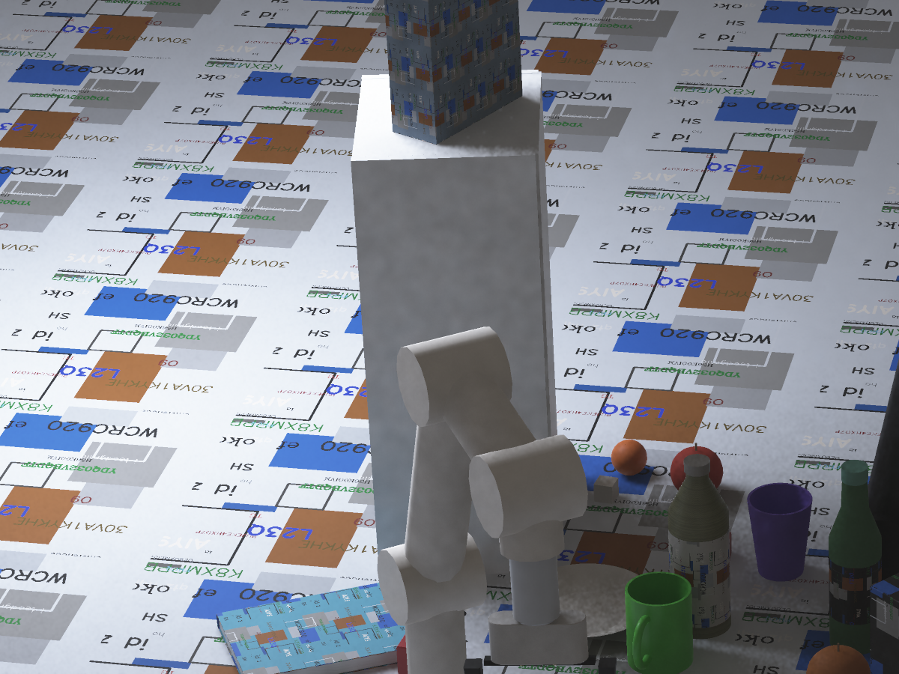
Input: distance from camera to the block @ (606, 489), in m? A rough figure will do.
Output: 5.0 meters
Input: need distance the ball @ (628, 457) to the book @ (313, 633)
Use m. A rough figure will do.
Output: 0.5 meters
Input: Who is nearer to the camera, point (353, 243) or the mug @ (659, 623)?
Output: the mug @ (659, 623)
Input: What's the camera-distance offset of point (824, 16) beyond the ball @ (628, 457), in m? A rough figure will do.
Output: 1.3 meters
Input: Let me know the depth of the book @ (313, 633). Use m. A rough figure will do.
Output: 4.8 meters
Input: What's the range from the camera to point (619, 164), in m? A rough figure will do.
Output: 5.9 meters
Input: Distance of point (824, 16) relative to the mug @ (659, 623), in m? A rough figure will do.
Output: 1.9 meters
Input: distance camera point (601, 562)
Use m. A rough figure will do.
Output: 4.9 meters
